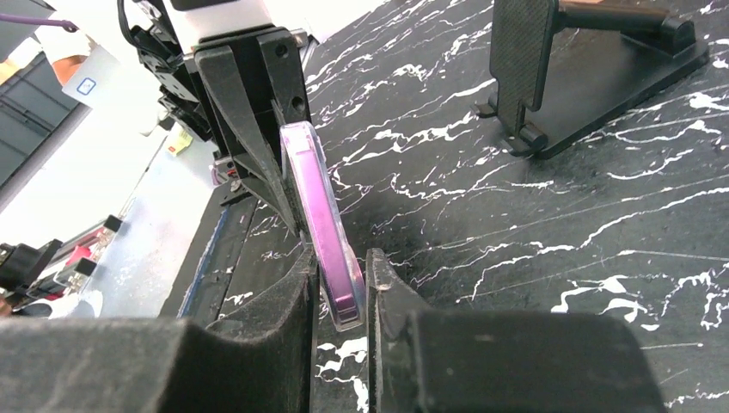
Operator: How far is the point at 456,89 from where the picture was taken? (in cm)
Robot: about 36.0 centimeters
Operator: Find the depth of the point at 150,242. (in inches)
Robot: about 24.8 inches
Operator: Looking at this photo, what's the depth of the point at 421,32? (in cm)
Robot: about 47.2 centimeters
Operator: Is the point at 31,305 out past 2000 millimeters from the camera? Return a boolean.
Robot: false
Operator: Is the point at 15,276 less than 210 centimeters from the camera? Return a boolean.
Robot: true
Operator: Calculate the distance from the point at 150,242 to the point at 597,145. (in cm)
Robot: about 65.6 centimeters
